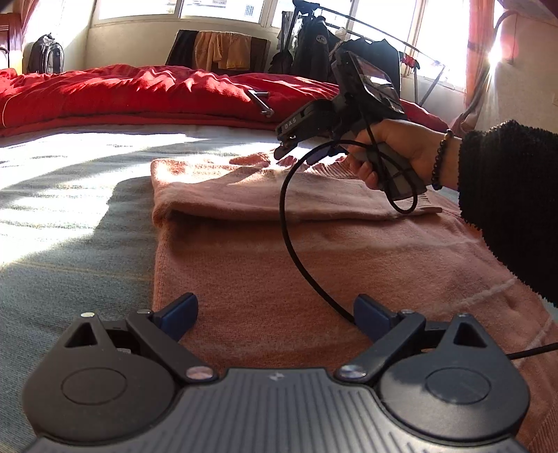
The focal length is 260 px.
### Say which is more distant from the camera: the spot at pixel [260, 180] or the grey-green bed cover near [69, 244].
the spot at pixel [260, 180]

### How much farther off is the spot at pixel [115, 163] than the salmon-pink sweater near [313, 265] in m?
0.115 m

### How far from the camera would you say the spot at pixel [263, 33] is in m?
1.764 m

### What distance is the spot at pixel [76, 299] from the camera at in m?
0.136 m

### depth from camera for the spot at pixel [178, 260]
[m]
0.182 m

### How far away does the spot at pixel [401, 30] sit from the point where this was shot in m?
1.901 m

### what depth is the spot at pixel [233, 13] at
[m]
1.636 m

### How far is the salmon-pink sweater near [313, 265] to the spot at pixel [401, 30] in m?
3.105 m

